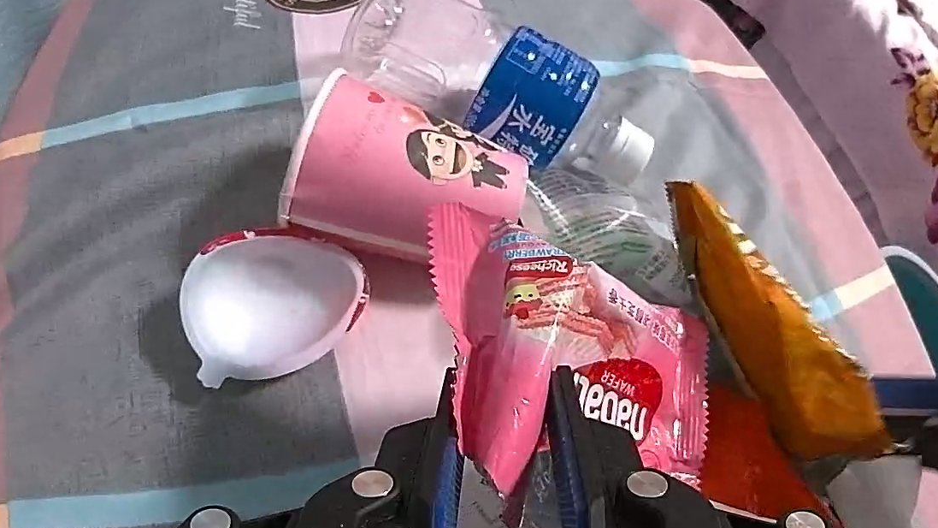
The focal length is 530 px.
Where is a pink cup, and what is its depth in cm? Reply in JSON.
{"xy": [373, 160], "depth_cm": 17.7}
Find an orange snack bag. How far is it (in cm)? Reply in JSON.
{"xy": [815, 392], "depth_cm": 14.7}
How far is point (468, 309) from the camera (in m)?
0.111
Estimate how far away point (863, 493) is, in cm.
15.1
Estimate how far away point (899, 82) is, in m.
0.497
